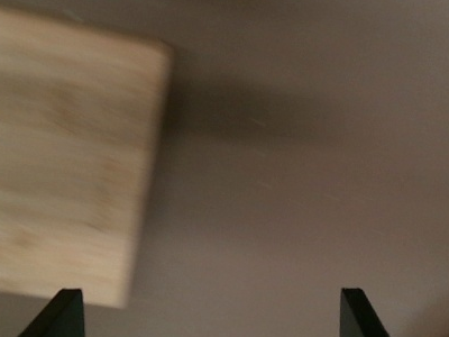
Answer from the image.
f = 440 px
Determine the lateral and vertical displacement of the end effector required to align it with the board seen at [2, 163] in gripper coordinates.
6.0 inches to the left; 1.2 inches up
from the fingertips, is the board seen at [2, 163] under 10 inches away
yes
